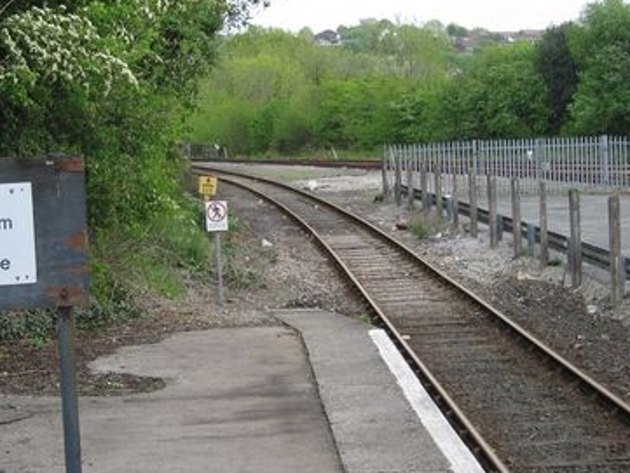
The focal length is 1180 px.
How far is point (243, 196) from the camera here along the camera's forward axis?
37.6 metres

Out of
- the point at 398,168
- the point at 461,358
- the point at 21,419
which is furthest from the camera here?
the point at 398,168

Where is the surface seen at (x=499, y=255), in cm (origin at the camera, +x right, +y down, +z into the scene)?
(329, 34, 2106)

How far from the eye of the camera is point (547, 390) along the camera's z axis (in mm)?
11217

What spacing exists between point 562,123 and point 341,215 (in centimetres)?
3166

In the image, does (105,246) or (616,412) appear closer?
(616,412)

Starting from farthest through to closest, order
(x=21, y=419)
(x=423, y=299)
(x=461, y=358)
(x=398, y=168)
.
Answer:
(x=398, y=168)
(x=423, y=299)
(x=461, y=358)
(x=21, y=419)

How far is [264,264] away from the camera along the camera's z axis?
2114cm

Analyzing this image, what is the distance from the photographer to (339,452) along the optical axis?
8053 mm

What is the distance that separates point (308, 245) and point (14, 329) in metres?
13.2

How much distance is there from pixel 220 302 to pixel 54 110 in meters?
4.84

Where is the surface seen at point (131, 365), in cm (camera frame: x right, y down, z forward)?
(-176, 124, 1130)

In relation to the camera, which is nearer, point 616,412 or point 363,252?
point 616,412

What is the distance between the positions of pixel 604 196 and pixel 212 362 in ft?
77.1

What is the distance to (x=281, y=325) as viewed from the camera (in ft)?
46.2

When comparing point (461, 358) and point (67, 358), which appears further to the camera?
point (461, 358)

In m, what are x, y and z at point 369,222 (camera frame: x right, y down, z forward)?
(1.28, -0.33, 27.92)

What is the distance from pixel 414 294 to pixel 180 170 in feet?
25.9

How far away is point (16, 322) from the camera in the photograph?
11926 millimetres

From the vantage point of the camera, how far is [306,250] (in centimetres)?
2388

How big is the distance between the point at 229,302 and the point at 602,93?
39463 millimetres

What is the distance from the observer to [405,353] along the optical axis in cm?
1256

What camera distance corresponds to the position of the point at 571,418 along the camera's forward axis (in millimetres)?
10133
